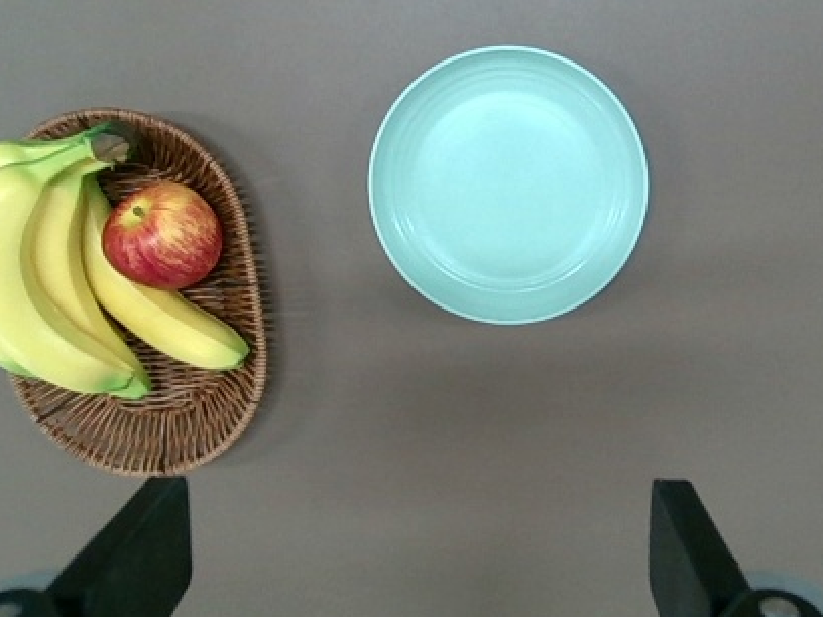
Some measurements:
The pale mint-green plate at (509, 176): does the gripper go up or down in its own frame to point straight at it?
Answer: up
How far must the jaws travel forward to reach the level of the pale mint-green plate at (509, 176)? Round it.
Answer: 41 cm
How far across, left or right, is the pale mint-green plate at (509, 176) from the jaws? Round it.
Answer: 4 cm right
